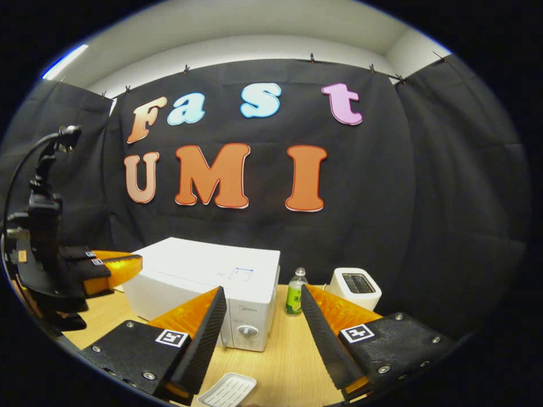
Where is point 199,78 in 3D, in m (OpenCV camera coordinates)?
(-0.371, -0.778, 0.711)

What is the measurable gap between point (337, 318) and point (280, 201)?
0.666 m

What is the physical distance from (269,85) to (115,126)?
3.376ft

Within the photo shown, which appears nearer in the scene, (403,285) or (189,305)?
(189,305)

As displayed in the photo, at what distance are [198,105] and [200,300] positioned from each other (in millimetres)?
916

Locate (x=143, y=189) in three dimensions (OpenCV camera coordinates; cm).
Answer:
(-67.9, -9.1, 79.7)

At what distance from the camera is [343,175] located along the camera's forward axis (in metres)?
0.723

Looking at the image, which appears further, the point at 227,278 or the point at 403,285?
the point at 403,285

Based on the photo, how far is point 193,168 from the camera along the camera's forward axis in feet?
2.485

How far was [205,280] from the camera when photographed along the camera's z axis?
0.327 meters

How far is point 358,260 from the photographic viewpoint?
0.738 meters

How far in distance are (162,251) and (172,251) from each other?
31 mm

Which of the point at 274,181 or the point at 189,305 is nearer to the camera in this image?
the point at 189,305

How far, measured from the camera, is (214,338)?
0.085 metres

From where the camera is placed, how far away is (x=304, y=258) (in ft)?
2.478

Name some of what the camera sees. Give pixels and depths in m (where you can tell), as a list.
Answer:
- white slotted tray [228, 391]
- green-labelled bottle [295, 293]: 0.477 m
- white toaster [358, 287]: 0.431 m

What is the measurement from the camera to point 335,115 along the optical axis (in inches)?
28.07

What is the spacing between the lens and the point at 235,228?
0.771 metres
